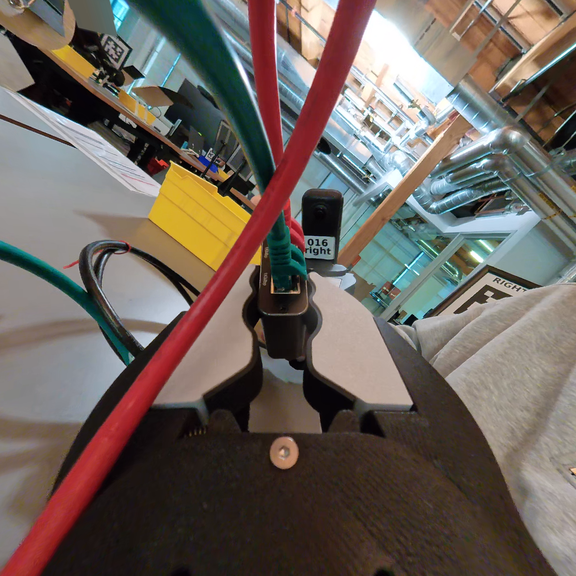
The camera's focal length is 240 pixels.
camera distance: the spot at pixel (176, 393) less than the small black switch seen at (282, 327)? True or false?
True
camera distance: the spot at pixel (448, 279) less than the spot at pixel (485, 14)? True or false?
False
camera distance: the spot at pixel (82, 459) less than the spot at pixel (468, 246)? True or false?
True
camera distance: the spot at pixel (476, 214) less than the spot at pixel (286, 452)? True or false?
False
Say how far the small black switch seen at (282, 327) is from the spot at pixel (286, 452). Answer in centimetres. Just the number.
6
